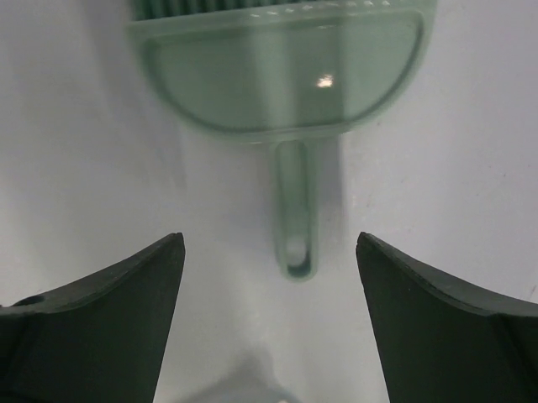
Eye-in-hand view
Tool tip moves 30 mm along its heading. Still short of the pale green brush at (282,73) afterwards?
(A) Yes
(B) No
A
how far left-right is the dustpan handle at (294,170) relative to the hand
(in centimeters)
right 1.4 cm
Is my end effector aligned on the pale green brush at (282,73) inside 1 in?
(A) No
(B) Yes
A
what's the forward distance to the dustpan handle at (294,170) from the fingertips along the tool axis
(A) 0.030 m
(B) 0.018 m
A
